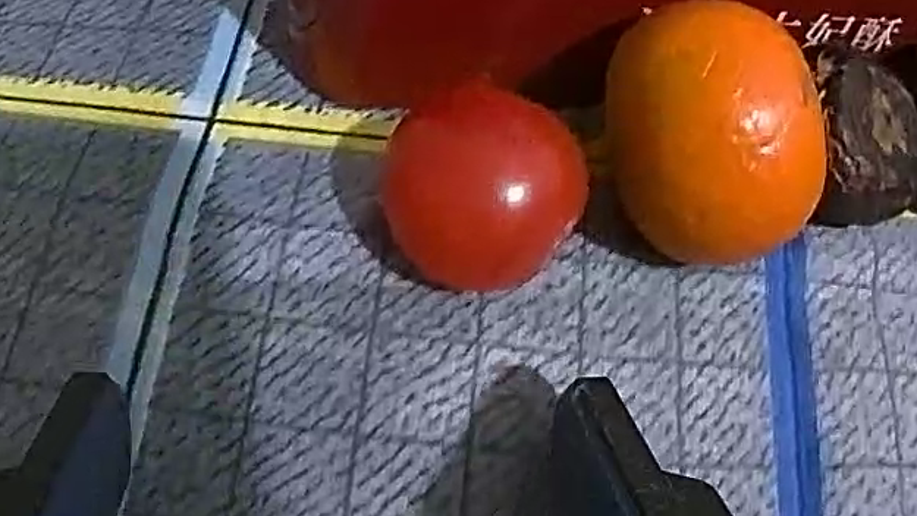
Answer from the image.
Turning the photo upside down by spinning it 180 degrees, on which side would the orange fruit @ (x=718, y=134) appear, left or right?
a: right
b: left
b

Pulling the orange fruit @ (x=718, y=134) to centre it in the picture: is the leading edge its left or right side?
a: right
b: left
b

